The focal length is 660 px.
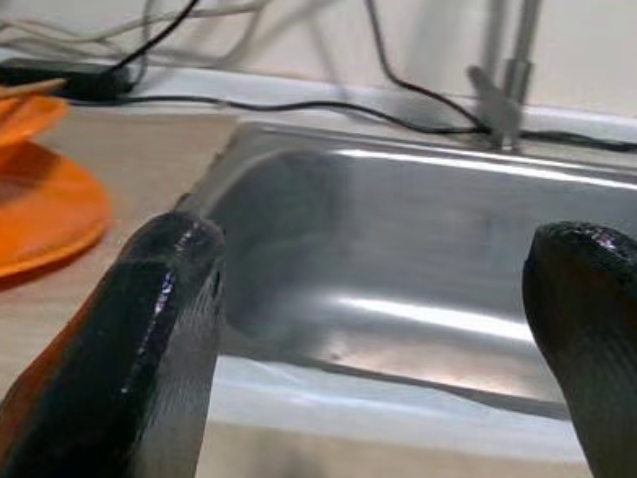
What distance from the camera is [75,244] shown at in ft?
1.096

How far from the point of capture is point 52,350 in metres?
0.069

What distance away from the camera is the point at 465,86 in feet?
2.161

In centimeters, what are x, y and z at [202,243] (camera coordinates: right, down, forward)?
(-1.6, 0.1, 8.8)

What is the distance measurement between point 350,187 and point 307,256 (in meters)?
0.076

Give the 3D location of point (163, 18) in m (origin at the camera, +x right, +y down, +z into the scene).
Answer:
(-0.156, -0.220, 0.639)

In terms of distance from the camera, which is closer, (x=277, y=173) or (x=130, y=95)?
(x=277, y=173)

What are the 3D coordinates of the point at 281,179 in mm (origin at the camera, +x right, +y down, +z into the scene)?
(-32, -52, 569)

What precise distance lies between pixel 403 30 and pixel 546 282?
58.8cm

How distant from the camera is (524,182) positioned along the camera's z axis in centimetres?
58.8

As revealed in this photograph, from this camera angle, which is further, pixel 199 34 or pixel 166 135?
pixel 199 34

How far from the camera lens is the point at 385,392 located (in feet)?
0.847

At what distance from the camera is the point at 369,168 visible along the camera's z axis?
1.955 feet

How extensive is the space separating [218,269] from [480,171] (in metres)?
0.526

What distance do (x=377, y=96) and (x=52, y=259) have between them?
0.430 m

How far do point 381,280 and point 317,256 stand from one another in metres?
0.069

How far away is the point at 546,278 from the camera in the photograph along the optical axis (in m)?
0.097

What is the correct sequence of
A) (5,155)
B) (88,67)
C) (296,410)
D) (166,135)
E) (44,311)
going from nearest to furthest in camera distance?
(296,410), (44,311), (5,155), (166,135), (88,67)

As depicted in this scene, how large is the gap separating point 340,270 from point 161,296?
0.562 metres

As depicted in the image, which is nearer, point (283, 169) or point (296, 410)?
point (296, 410)

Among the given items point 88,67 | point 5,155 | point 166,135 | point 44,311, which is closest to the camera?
point 44,311

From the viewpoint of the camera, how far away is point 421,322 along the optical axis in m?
0.638

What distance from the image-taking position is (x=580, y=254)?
86 millimetres
